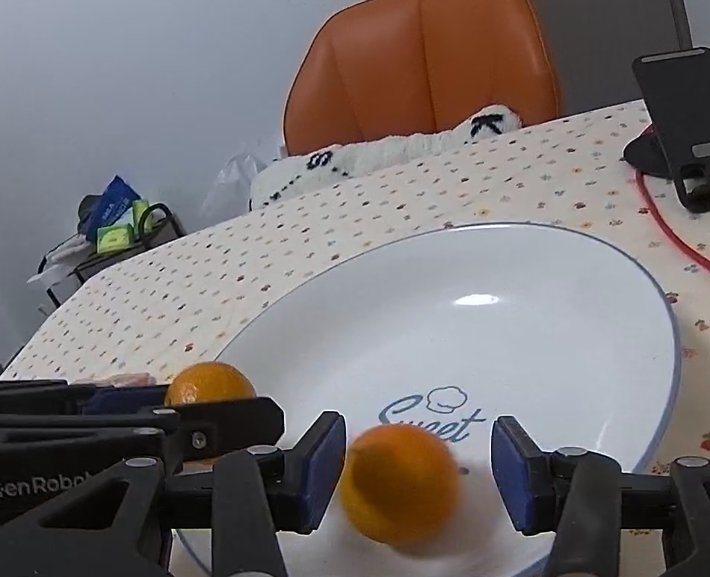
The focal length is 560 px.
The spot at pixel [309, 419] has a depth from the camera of 0.254 m.
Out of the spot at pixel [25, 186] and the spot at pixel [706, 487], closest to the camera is the spot at pixel [706, 487].
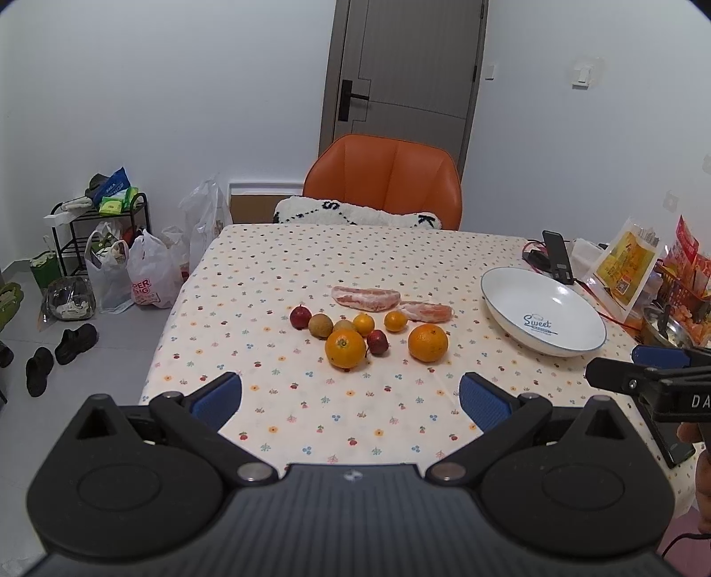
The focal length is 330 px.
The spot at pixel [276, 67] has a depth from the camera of 1.381 m.
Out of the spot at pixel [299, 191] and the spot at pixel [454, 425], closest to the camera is the spot at pixel [454, 425].
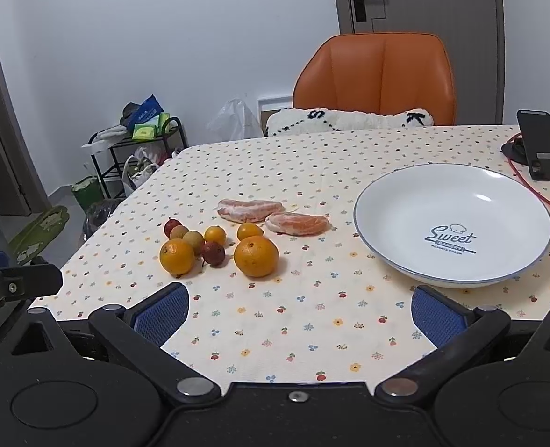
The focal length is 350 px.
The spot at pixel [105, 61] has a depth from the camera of 1.886 m.
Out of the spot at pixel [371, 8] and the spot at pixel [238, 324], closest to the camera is the spot at pixel [238, 324].
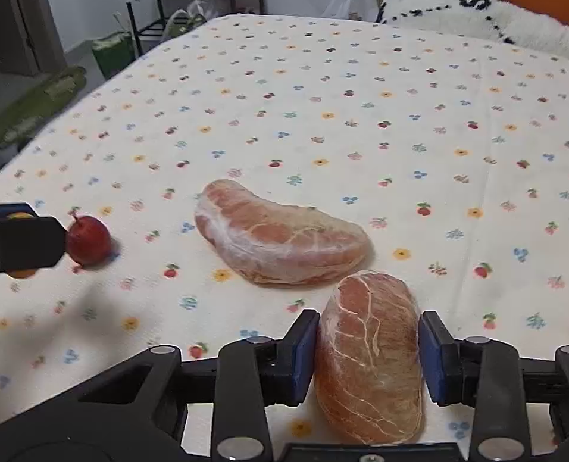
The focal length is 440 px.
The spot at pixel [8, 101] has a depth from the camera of 2.231 m.
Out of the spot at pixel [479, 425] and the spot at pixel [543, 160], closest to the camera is the spot at pixel [479, 425].
